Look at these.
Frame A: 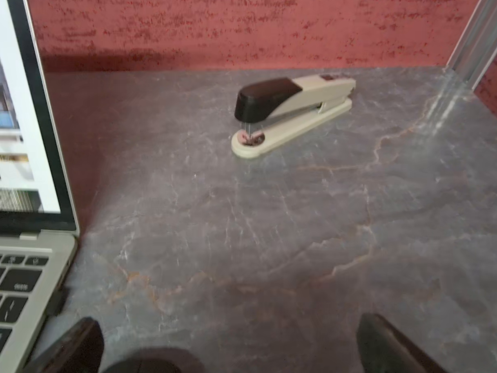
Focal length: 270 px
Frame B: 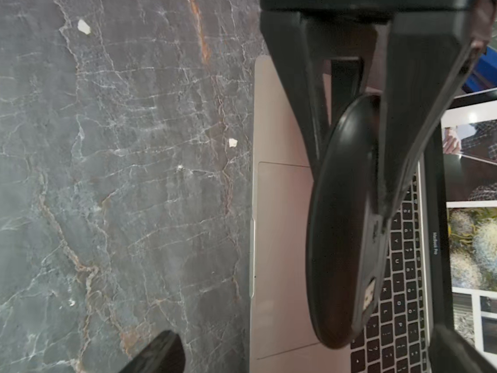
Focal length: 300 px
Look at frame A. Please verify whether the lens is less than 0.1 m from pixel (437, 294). no
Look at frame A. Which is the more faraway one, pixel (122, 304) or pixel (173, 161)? pixel (173, 161)
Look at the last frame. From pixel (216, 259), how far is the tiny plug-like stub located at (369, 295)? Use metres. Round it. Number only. 0.12
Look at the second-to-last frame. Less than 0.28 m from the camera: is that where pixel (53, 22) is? no
